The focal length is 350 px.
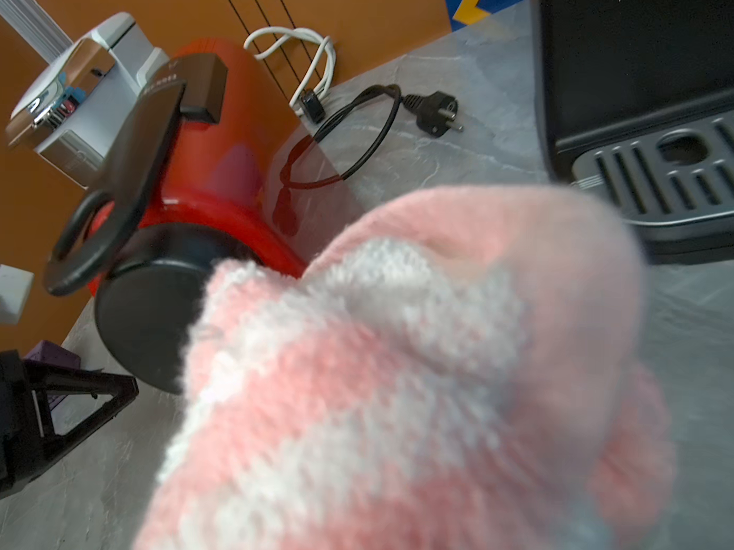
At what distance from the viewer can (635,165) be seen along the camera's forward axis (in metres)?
0.249

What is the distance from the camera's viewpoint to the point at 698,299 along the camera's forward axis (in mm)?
219

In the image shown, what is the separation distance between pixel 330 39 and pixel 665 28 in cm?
42.8

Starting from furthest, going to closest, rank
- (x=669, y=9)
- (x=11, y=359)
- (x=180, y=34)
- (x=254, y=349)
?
(x=180, y=34) → (x=669, y=9) → (x=11, y=359) → (x=254, y=349)

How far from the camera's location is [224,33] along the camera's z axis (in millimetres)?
544

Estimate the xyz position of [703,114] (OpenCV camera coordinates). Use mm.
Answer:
(195, -89, 250)

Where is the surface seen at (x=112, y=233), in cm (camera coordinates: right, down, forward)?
(-7.2, -1.1, 8.9)

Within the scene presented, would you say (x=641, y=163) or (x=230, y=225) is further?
(x=641, y=163)

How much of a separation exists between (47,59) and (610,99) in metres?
0.838

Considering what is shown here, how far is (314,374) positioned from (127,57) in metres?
0.429

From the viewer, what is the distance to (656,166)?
0.797 ft

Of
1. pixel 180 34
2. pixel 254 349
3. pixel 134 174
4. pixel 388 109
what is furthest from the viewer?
pixel 180 34

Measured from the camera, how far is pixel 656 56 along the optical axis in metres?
0.244

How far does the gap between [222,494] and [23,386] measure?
0.234 meters

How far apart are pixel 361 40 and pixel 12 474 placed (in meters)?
0.606

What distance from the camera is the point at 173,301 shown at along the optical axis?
111 millimetres

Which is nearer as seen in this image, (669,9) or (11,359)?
(11,359)

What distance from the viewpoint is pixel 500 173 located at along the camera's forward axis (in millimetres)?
323

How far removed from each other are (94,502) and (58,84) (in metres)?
0.354

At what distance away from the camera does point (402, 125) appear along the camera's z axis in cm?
42.9

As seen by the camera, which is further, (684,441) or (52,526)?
(52,526)

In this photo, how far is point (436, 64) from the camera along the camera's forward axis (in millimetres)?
471

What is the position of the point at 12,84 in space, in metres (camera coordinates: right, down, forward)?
(-0.600, -0.304, 0.507)
